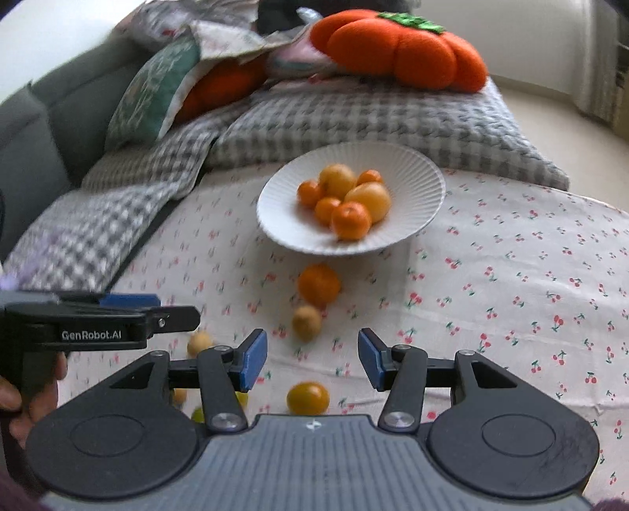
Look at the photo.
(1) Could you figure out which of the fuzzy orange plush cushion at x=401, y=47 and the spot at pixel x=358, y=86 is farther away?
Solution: The spot at pixel x=358, y=86.
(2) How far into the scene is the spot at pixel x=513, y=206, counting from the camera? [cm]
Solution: 30 cm.
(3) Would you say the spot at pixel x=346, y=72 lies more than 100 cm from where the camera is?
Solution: Nope.
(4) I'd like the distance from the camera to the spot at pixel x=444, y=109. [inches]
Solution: 15 in.
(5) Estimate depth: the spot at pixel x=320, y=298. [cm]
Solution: 26 cm.
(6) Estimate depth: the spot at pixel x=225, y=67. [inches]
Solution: 22 in.
